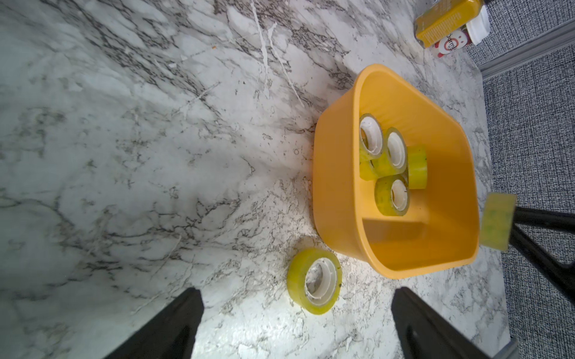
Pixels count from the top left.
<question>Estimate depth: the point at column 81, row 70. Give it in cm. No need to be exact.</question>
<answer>Approximately 11 cm.</answer>
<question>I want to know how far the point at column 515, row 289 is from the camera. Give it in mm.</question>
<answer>Its depth is about 493 mm.</answer>
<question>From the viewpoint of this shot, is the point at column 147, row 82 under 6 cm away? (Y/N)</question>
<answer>N.</answer>
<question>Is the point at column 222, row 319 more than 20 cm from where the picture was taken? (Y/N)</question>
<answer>N.</answer>
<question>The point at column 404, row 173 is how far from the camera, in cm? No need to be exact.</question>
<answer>The point at column 404, row 173 sits about 24 cm away.</answer>
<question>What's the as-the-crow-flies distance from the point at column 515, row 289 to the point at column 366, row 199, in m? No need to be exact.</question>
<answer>approx 0.58 m</answer>
